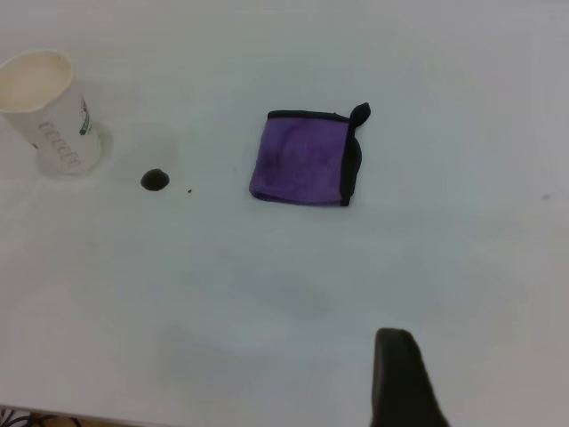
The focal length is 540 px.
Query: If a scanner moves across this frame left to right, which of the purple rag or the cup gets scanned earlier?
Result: the cup
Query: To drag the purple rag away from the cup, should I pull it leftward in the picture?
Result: no
